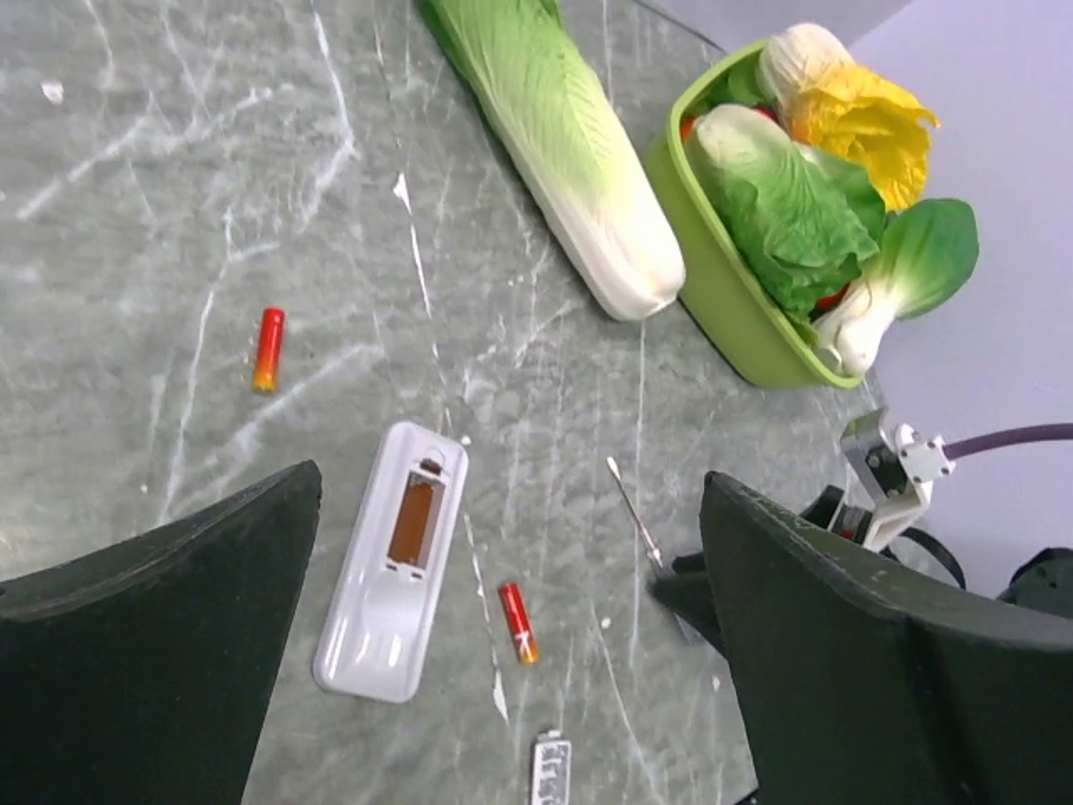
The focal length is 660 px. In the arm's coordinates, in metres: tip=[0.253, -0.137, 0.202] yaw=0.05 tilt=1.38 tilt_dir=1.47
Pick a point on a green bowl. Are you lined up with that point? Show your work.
Green bowl: at (725, 297)
Where the gripper would land if it went straight down: (257, 592)
Offset right in the image ≈ 0.290 m
Offset up in the image ≈ 0.251 m
Image right, in the arm's axes = (cos(yaw), sin(yaw)) = (cos(0.05), sin(0.05)) = (0.999, 0.050)
Image up, in the arm's axes = (-sin(yaw), cos(yaw)) = (-0.050, 0.999)
Move = offset right × image right + offset up × image up = 0.290 × (0.999, 0.050) + 0.251 × (-0.050, 0.999) = (0.277, 0.265) m
Target = tip + move = (0.253, -0.137) + (0.277, 0.265) = (0.530, 0.128) m
Distance to move = √(0.277² + 0.265²) = 0.383 m
Lined up (within 0.02 m)? 0.383 ≥ 0.02, so no
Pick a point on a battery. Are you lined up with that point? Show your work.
Battery: at (527, 649)
Where the gripper would land if it went straight down: (257, 592)
Offset right in the image ≈ 0.143 m
Offset up in the image ≈ -0.014 m
Image right, in the arm's axes = (cos(yaw), sin(yaw)) = (cos(0.05), sin(0.05)) = (0.999, 0.050)
Image up, in the arm's axes = (-sin(yaw), cos(yaw)) = (-0.050, 0.999)
Move = offset right × image right + offset up × image up = 0.143 × (0.999, 0.050) + (-0.014) × (-0.050, 0.999) = (0.144, -0.007) m
Target = tip + move = (0.253, -0.137) + (0.144, -0.007) = (0.397, -0.144) m
Distance to move = √(0.144² + (-0.007)²) = 0.144 m
Lined up (within 0.02 m)? 0.144 ≥ 0.02, so no
